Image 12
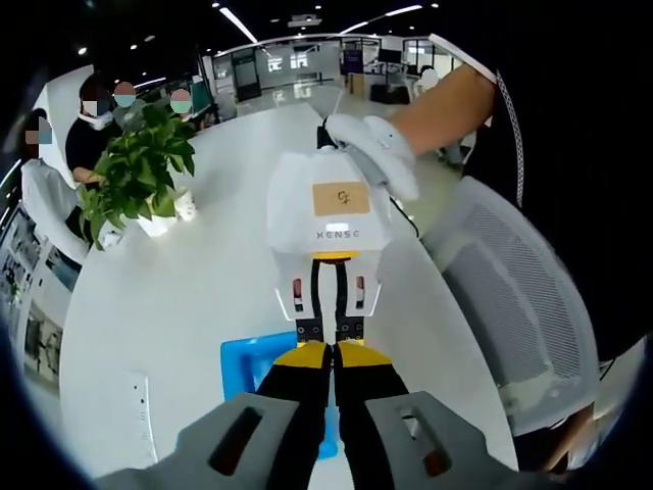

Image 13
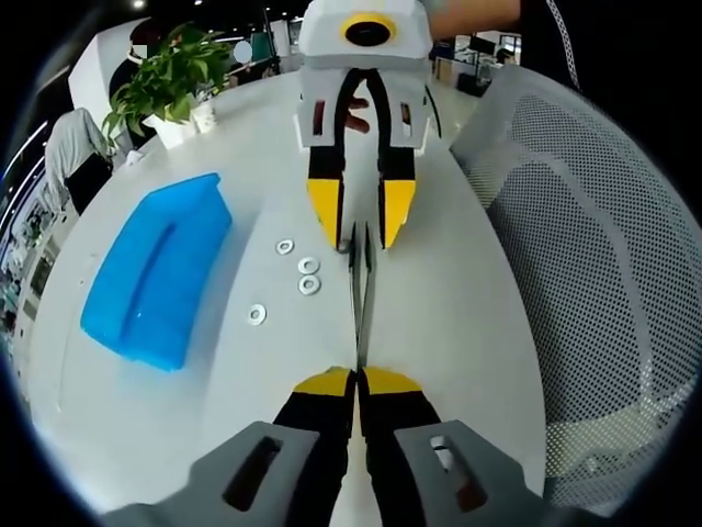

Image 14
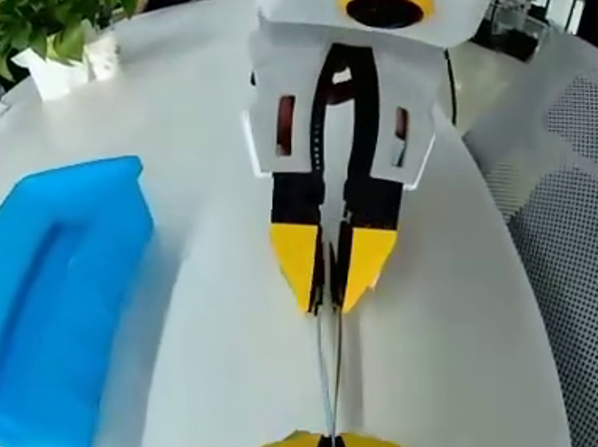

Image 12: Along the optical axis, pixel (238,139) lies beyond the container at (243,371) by 63.8 cm.
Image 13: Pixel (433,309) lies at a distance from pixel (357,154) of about 21.1 cm.
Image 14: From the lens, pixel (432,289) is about 17.2 cm away.
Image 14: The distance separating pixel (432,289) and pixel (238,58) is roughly 44.7 cm.
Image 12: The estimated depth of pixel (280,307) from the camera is 32.7 cm.
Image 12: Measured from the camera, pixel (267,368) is 26.2 cm away.
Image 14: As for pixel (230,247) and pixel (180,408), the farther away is pixel (230,247).
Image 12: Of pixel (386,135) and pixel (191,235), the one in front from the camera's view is pixel (386,135).
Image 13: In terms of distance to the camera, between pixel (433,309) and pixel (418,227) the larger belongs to pixel (418,227).
